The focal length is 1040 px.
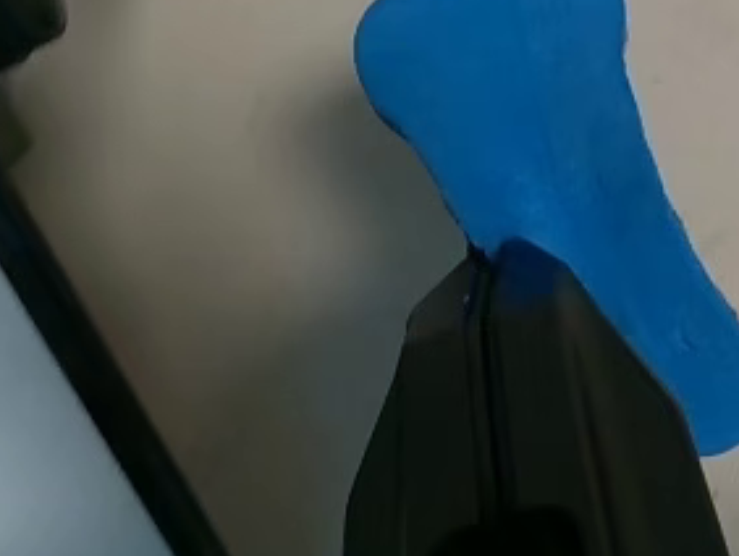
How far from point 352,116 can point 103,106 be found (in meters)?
0.044

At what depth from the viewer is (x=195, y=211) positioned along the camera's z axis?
0.178 m

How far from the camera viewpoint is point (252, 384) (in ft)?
0.573

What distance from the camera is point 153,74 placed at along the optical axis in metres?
0.181

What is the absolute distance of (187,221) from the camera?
178 mm

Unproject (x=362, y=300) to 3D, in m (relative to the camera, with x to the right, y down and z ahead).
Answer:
(-0.001, 0.003, 0.172)

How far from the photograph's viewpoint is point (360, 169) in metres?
0.174

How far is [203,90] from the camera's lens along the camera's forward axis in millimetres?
179

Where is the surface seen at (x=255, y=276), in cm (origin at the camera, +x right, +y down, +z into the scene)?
(-1.9, 0.0, 17.6)

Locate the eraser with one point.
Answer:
(554, 163)

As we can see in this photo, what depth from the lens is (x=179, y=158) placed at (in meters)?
0.179

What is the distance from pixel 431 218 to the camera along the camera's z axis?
0.563ft
